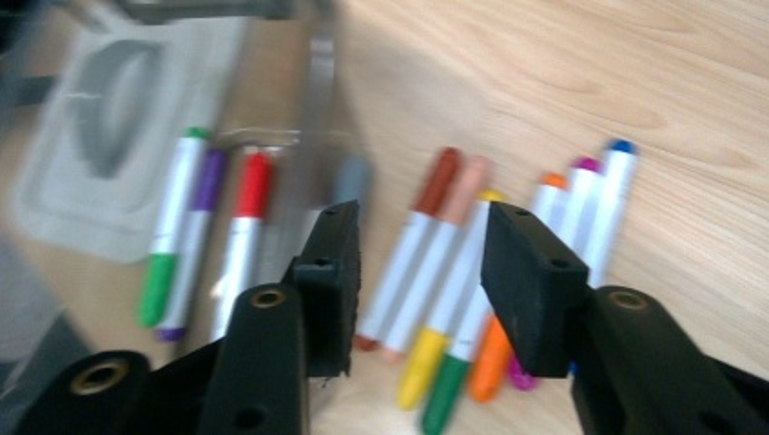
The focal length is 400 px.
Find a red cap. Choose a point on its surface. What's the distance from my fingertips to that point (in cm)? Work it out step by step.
Where the fingertips would meet: at (415, 240), depth ≈ 11.2 cm
Red cap: at (254, 182), depth ≈ 25.8 cm
Ahead = object depth − fingertip depth = 25.8 − 11.2 = 14.6 cm
Right of the fingertips ≈ -9.3 cm
Down from the fingertips ≈ -2.9 cm
Total distance = √(ahead² + right² + down²) = √(14.6² + (-9.3)² + (-2.9)²) = 17.6 cm
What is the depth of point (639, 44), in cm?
24.9
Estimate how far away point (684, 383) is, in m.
0.051
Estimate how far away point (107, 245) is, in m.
0.298
